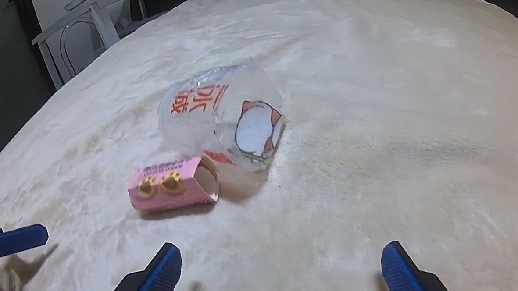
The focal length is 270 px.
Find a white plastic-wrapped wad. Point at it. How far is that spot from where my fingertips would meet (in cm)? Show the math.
Where the fingertips would meet: pixel (281, 249), depth: about 12.9 cm
White plastic-wrapped wad: pixel (225, 116), depth: about 14.5 cm
Ahead = object depth - fingertip depth = 14.5 - 12.9 = 1.6 cm
Right of the fingertips: about -3.1 cm
Down from the fingertips: about -6.9 cm
Total distance = sqrt(ahead^2 + right^2 + down^2) = sqrt(1.6^2 + (-3.1)^2 + (-6.9)^2) = 7.7 cm
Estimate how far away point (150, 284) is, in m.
0.08
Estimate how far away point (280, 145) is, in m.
0.20
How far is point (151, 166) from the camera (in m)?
0.18
